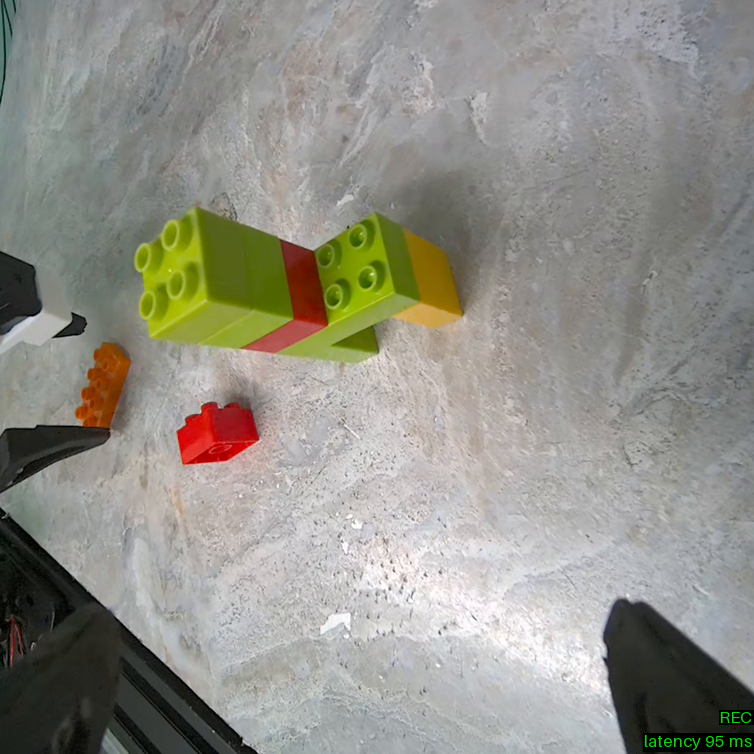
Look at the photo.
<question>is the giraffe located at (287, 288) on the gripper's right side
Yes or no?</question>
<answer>no</answer>
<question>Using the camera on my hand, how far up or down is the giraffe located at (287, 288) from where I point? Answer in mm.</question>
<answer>21 millimeters up</answer>
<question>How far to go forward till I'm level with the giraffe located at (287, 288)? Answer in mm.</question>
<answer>113 millimeters</answer>
